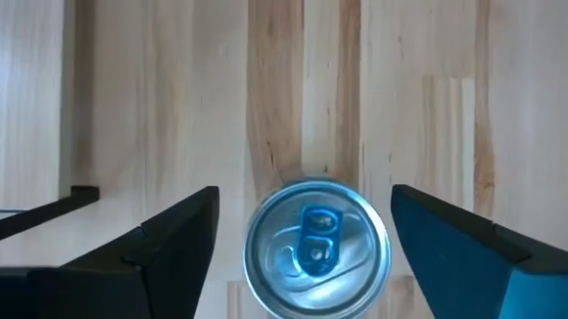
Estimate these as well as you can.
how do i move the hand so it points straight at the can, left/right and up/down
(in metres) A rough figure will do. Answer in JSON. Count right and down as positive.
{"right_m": 0.01, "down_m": 0.05}
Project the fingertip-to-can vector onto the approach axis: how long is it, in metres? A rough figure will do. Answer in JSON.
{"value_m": 0.05}
